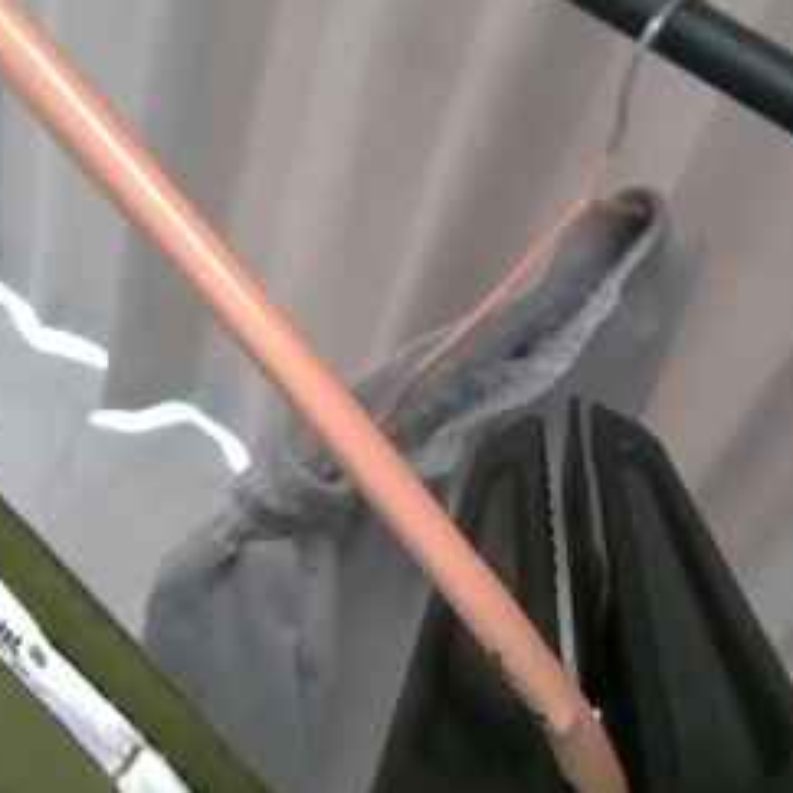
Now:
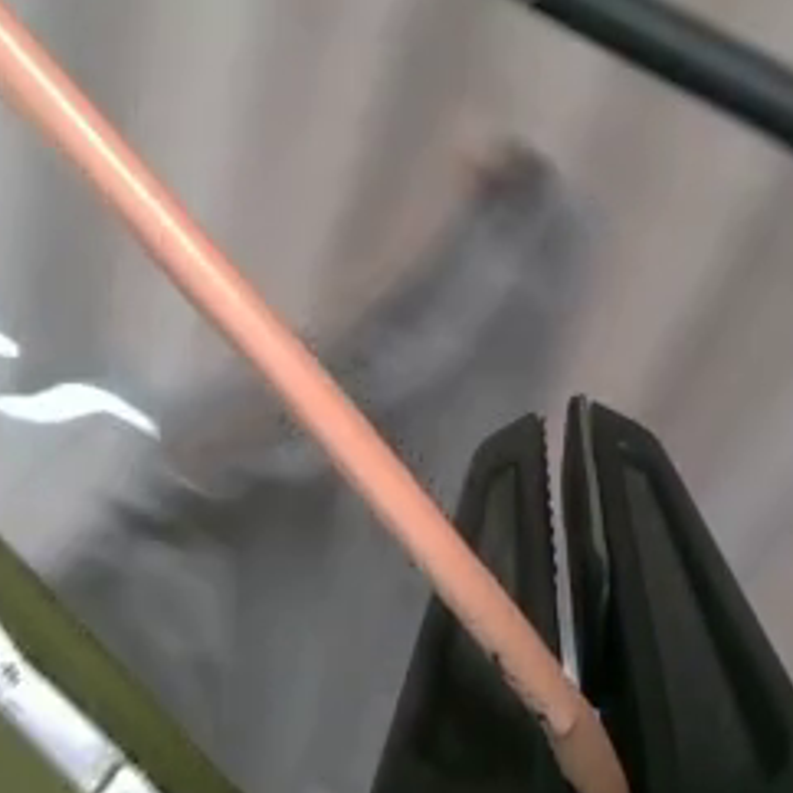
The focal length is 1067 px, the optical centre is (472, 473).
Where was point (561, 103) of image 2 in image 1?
[666, 143]
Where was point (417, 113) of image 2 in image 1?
[523, 148]
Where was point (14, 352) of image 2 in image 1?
[106, 364]
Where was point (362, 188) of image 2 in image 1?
[463, 219]
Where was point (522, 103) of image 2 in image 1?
[627, 142]
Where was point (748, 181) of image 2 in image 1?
out of view
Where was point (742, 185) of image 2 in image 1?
out of view
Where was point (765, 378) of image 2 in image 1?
out of view
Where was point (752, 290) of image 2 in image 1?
out of view
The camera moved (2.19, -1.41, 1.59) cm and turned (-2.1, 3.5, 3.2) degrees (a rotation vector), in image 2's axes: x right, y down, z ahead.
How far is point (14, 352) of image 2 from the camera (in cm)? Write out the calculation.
In image 1: (106, 364)
Lens distortion: small
With the camera's turn undone = (106, 364) rotated by (2.1, -3.5, -3.2) degrees = (23, 344)
Parallax in x = 23 − 14 = 9 px, too small to triangulate
Depth ≈ 156.5 cm
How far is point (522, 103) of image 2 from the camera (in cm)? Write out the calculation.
In image 1: (627, 142)
Lens distortion: small
With the camera's turn undone = (627, 142) rotated by (2.1, -3.5, -3.2) degrees = (543, 95)
Parallax in x = 543 − 522 = 21 px
Pixels from centre = 543 − 472 = 71 px
Depth = (focal length × move right − pixels from centre × move ahead) ÷ parallax = (1067 × 2.19 − 71 × 1.59) ÷ 21 = (2336.73 − 112.89) ÷ 21 = 2223.84 ÷ 21 = 105.9 cm
